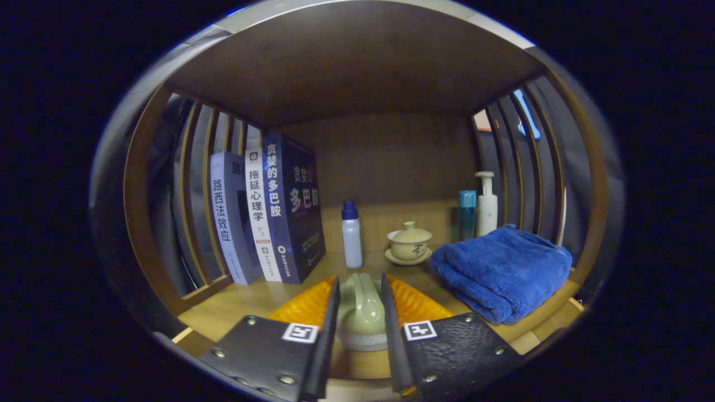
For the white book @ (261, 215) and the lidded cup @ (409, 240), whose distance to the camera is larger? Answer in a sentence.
Of the two, the white book @ (261, 215) and the lidded cup @ (409, 240), the farther is the lidded cup.
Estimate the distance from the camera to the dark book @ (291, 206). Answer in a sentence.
From where the picture was taken, the dark book @ (291, 206) is about 272mm away.
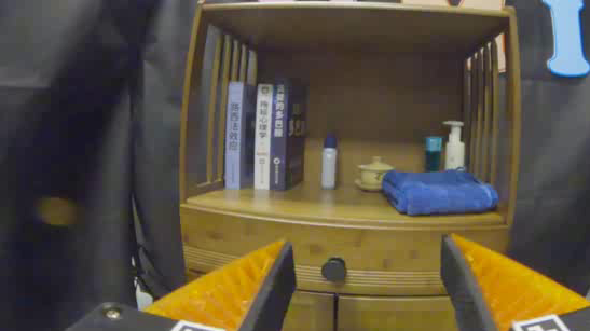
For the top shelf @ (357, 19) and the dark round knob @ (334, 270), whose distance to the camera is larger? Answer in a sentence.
Of the two, the top shelf @ (357, 19) and the dark round knob @ (334, 270), the farther is the top shelf.
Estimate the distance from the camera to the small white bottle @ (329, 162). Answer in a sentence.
From where the picture was taken, the small white bottle @ (329, 162) is about 813mm away.
